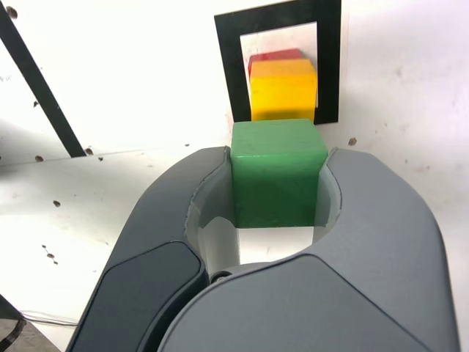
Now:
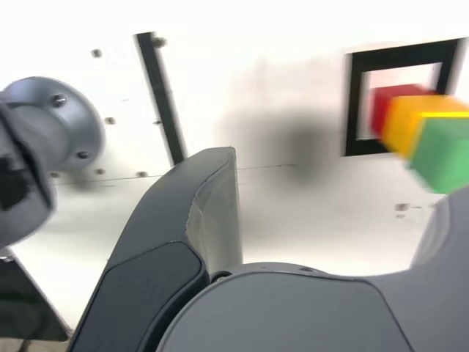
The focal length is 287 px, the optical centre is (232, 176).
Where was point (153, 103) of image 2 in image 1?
[26, 81]
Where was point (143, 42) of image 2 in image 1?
out of view
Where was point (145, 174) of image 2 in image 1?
[41, 159]
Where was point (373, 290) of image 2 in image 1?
on the gripper
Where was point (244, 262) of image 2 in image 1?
hidden
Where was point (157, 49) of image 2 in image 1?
[12, 21]
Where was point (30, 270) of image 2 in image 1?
out of view
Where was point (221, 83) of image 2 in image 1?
[88, 58]
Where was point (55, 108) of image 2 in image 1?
out of view
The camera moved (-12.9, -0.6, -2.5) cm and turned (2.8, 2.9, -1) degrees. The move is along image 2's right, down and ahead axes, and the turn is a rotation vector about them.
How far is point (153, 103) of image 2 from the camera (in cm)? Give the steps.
In image 1: (26, 81)
Lens distortion: small
With the camera's turn undone = (26, 81) rotated by (-2.8, -2.9, 1) degrees = (8, 89)
Disparity in x = 8 - 153 = -145 px
Pixels from centre = 8 - 232 = -224 px
Depth = (focal length × move right - pixels from centre × move ahead) / disparity = (287 × (-12.9) - (-224) × (-2.5)) / (-145) = (-3702.3 - 560) / (-145) = -4262.3 / (-145) = 29.4 cm
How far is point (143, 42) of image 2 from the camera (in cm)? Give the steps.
In image 1: out of view, so can't triangulate
Estimated depth ≈ 26.2 cm
